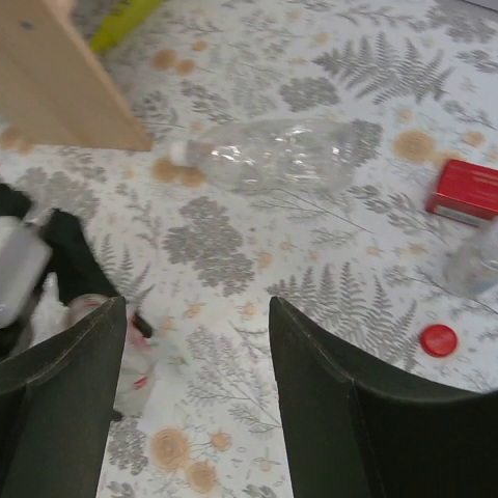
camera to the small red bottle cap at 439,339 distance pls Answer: About 36.3 cm
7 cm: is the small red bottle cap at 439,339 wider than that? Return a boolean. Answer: False
